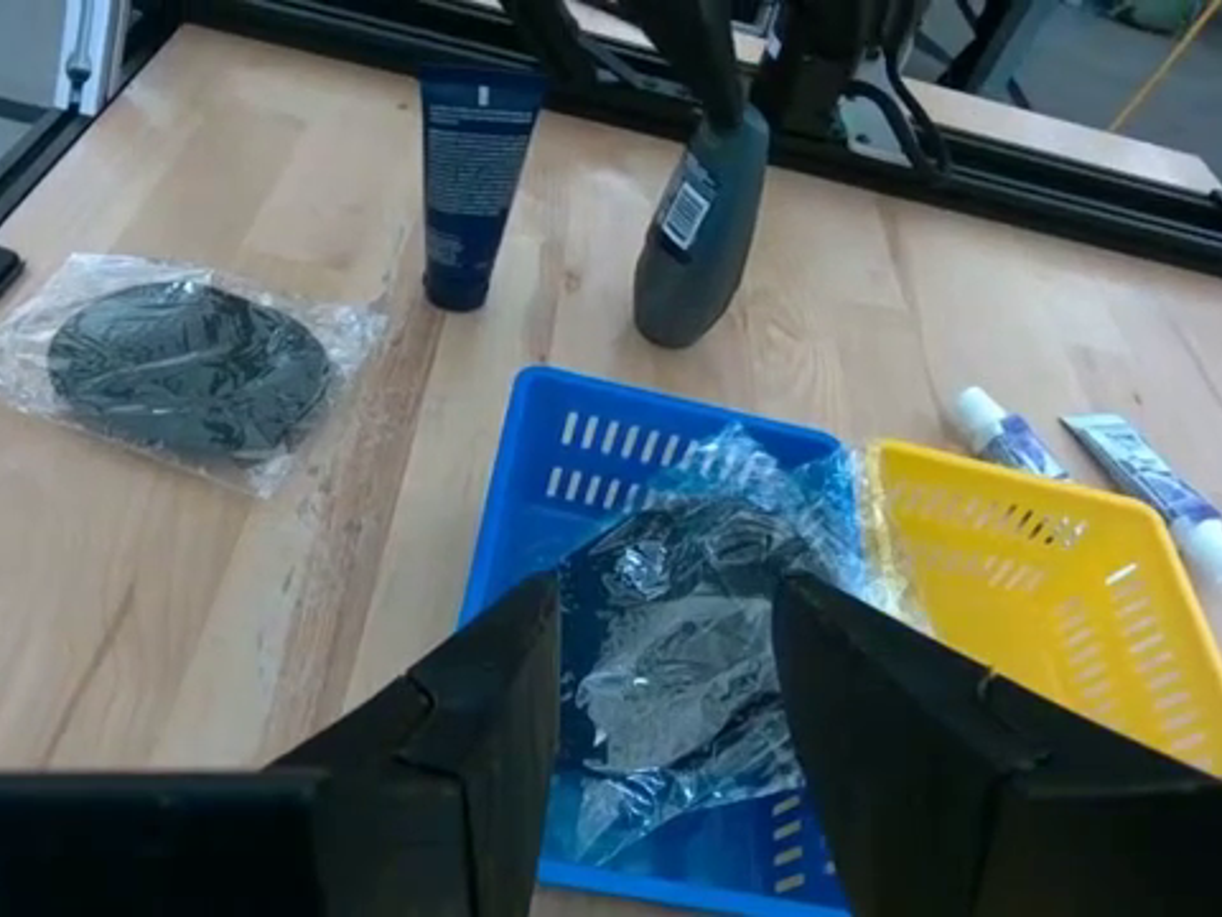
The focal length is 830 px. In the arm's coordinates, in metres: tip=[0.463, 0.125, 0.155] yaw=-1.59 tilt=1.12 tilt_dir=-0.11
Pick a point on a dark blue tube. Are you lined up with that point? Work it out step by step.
Dark blue tube: pixel (477, 154)
Going straight down, the gripper lands at: (520, 913)
Error right in the image: about -0.041 m
Error up in the image: about 0.231 m
Image right, in the arm's axes = (cos(yaw), sin(yaw)) = (cos(-1.59), sin(-1.59)) = (-0.019, -1.000)
Image up, in the arm's axes = (-sin(yaw), cos(yaw)) = (1.000, -0.019)
Move = error right * image right + error up * image up = -0.041 * (-0.019, -1.000) + 0.231 * (1.000, -0.019) = (0.232, 0.037) m
Target = tip + move = (0.463, 0.125) + (0.232, 0.037) = (0.695, 0.162) m
Distance to move = sqrt(0.232^2 + 0.037^2) = 0.235 m
Lined up (within 0.02 m)? 0.235 >= 0.02, so no
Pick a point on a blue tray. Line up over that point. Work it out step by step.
Blue tray: pixel (607, 429)
Going straight down, the gripper lands at: (520, 913)
Error right in the image: about 0.015 m
Error up in the image: about 0.137 m
Image right, in the arm's axes = (cos(yaw), sin(yaw)) = (cos(-1.59), sin(-1.59)) = (-0.019, -1.000)
Image up, in the arm's axes = (-sin(yaw), cos(yaw)) = (1.000, -0.019)
Move = error right * image right + error up * image up = 0.015 * (-0.019, -1.000) + 0.137 * (1.000, -0.019) = (0.137, -0.018) m
Target = tip + move = (0.463, 0.125) + (0.137, -0.018) = (0.600, 0.107) m
Distance to move = sqrt(0.137^2 + (-0.018)^2) = 0.138 m
Lined up before moving (within 0.02 m)? 0.138 >= 0.02, so no
